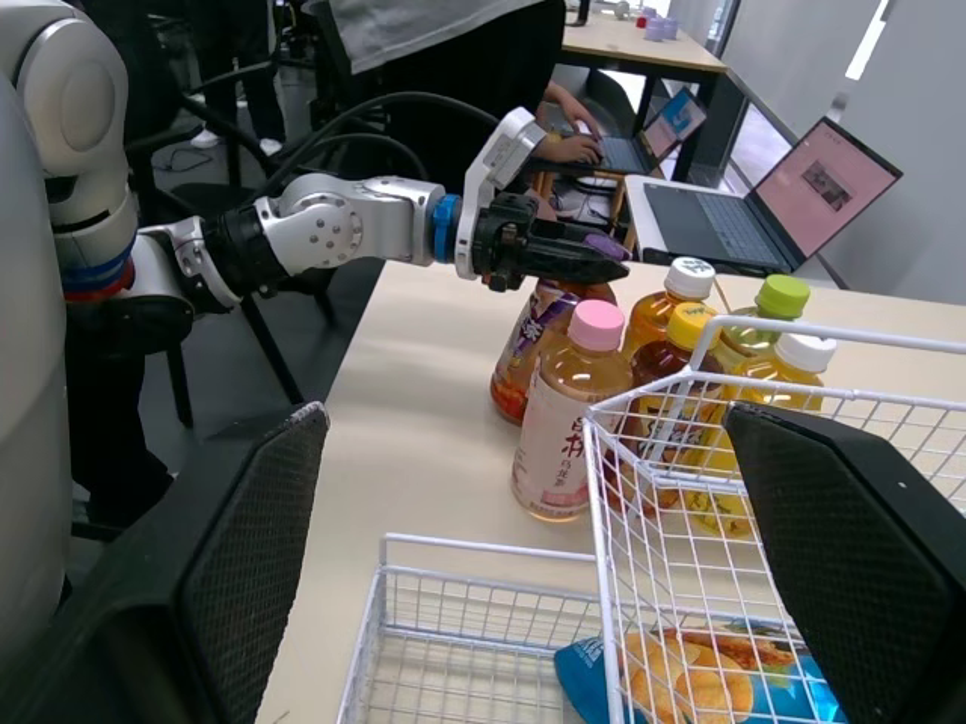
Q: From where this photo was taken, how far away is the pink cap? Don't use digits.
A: Fourteen inches
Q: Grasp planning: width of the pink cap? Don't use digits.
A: One inch
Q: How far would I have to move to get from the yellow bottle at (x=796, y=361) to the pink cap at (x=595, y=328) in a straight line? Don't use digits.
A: Five inches
